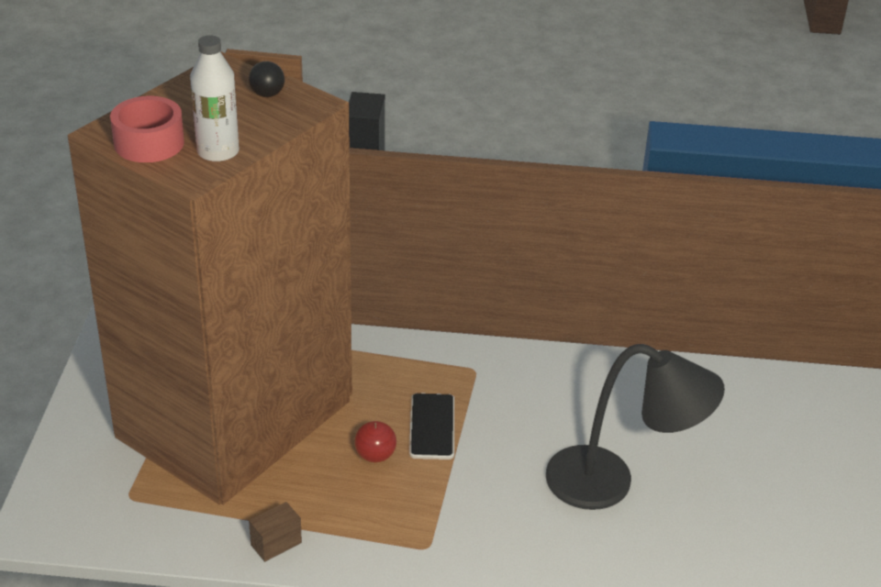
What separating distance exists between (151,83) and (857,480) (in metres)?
2.955

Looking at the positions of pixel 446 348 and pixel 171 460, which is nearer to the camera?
pixel 171 460

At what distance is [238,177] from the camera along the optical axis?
79.08 inches

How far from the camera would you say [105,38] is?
4892 mm

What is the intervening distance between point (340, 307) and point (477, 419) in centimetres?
32.5

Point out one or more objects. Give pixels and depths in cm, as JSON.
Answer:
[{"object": "ball", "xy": [266, 79], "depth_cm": 212.5}]

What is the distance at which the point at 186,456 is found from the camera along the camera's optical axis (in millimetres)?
2312

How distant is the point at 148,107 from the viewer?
206.5 cm

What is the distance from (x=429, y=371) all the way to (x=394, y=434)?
0.726ft

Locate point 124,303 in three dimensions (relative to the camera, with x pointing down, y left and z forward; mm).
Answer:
(15, 476, 2195)

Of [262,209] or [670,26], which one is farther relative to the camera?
[670,26]

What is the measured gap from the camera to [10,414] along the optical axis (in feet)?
11.416

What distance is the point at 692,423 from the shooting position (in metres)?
2.193

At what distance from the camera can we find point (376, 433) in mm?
2373

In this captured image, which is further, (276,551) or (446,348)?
(446,348)

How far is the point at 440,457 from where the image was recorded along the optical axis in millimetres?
2413

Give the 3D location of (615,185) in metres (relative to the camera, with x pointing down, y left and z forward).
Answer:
(-0.204, -0.331, 2.760)

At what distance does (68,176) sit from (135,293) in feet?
7.273
